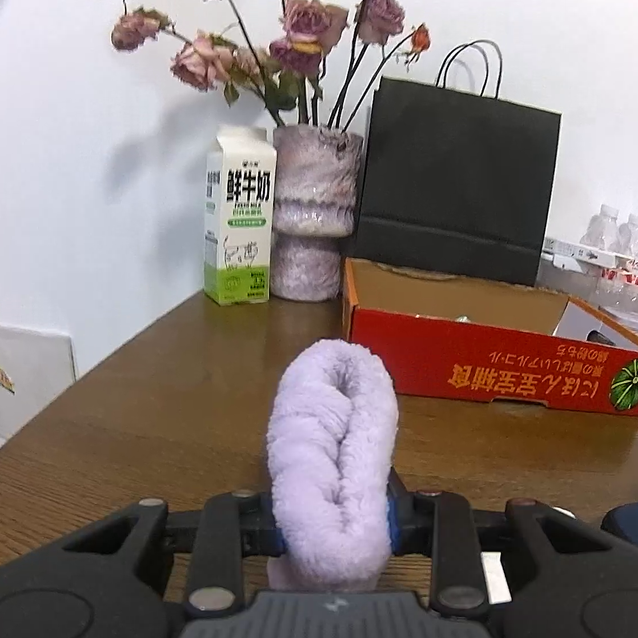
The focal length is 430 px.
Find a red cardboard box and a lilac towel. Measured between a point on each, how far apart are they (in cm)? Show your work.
Red cardboard box: at (522, 346), depth: about 33.3 cm
Lilac towel: at (332, 428), depth: about 12.2 cm
Difference across the image: about 16.0 cm
Depth difference = 33.3 - 12.2 = 21.1 cm
Straight-line distance = sqrt(difference across the image^2 + depth difference^2) = sqrt(16.0^2 + 21.1^2) = 26.5 cm
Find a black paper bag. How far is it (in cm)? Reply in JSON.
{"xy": [459, 168], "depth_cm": 49.7}
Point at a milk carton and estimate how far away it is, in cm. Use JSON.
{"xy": [240, 160], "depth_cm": 46.7}
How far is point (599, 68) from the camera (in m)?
0.484
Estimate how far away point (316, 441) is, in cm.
11.7
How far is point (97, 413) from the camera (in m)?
0.276
